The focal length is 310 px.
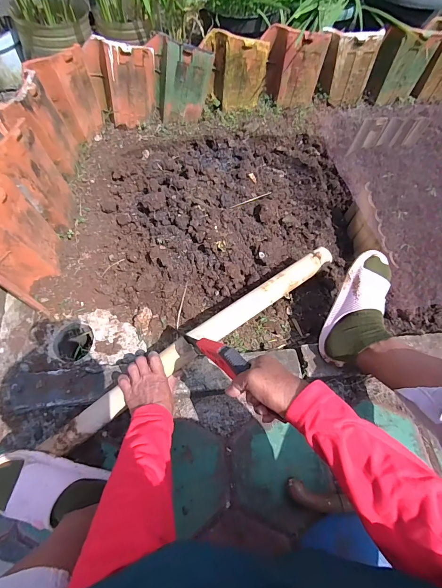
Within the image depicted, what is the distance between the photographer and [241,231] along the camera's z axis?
85.2 centimetres

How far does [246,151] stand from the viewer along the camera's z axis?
38.62 inches

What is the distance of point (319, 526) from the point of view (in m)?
0.56

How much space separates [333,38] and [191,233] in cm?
78.3

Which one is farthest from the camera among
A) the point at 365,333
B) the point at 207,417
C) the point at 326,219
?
the point at 326,219

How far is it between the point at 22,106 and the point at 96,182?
259 mm

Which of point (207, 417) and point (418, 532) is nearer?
point (418, 532)

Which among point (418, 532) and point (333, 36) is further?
point (333, 36)

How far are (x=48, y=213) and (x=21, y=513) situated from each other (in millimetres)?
656

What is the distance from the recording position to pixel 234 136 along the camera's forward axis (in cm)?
105.7

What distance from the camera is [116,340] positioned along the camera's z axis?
715 mm

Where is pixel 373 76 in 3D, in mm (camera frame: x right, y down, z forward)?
(537, -764, 1089)

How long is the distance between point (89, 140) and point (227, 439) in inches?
39.04

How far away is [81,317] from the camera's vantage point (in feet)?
2.44

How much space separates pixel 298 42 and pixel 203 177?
1.707 ft

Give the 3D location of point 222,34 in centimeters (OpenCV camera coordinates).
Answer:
(0.4, -78.6, 93.4)

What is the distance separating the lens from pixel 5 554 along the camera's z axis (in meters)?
0.56

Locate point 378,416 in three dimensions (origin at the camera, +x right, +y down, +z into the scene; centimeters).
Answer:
(33.3, 25.8, 65.4)

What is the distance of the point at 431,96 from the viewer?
3.759 feet

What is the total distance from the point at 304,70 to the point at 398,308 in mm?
821

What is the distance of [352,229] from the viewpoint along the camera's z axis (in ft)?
3.04

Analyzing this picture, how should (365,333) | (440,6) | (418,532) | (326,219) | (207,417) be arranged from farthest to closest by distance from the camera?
1. (440,6)
2. (326,219)
3. (207,417)
4. (365,333)
5. (418,532)

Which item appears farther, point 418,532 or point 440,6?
point 440,6
